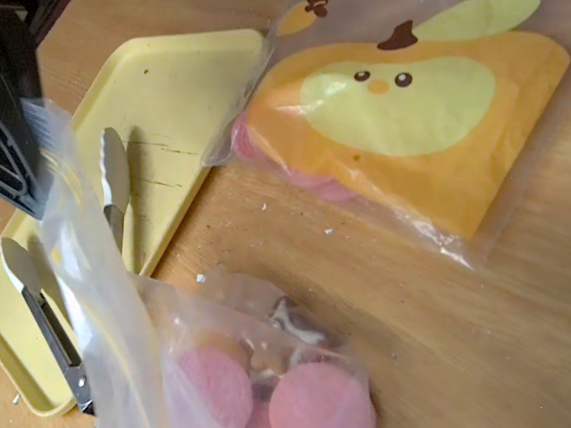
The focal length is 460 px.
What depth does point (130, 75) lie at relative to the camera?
44.6cm

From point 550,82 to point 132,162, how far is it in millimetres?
272

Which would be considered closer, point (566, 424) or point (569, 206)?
point (566, 424)

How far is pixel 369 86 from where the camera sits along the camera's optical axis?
0.25 meters

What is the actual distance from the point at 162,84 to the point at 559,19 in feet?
0.91

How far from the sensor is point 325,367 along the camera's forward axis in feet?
0.69

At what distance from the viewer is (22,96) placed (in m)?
0.17

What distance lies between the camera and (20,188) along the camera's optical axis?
0.18 metres

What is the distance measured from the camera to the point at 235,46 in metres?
0.38

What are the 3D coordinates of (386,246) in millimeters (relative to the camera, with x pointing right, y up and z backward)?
(43, -15, -241)

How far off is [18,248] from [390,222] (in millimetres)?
308

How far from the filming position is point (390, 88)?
0.25 m

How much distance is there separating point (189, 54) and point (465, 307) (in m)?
0.30

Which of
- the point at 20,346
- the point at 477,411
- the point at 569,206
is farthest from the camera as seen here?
the point at 20,346

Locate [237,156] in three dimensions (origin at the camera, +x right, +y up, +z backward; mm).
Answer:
(-33, 34, -298)

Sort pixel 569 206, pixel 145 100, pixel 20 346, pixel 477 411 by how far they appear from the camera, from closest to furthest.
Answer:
pixel 477 411, pixel 569 206, pixel 20 346, pixel 145 100

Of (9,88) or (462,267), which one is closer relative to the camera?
(9,88)

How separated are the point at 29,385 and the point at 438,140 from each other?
297 millimetres

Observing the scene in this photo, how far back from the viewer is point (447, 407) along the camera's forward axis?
0.649ft

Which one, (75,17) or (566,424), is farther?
(75,17)

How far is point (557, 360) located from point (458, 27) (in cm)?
14.9

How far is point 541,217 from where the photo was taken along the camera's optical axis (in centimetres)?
21.9

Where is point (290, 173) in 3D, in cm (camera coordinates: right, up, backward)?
(0.0, 2.1, -26.8)
